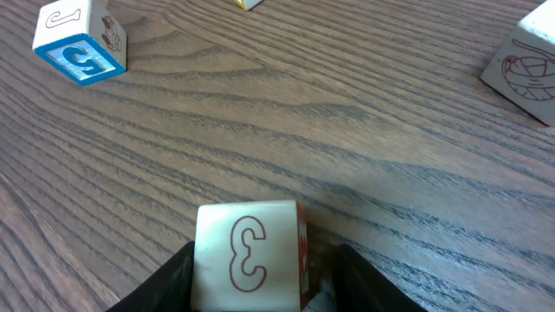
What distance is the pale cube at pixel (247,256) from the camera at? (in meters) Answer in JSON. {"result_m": 0.07}
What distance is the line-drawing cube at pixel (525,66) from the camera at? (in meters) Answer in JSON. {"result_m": 0.10}
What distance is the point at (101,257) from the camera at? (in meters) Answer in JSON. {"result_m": 0.12}
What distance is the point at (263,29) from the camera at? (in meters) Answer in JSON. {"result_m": 0.15}
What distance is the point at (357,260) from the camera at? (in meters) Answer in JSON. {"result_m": 0.08}
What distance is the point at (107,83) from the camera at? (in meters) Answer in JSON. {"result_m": 0.16}
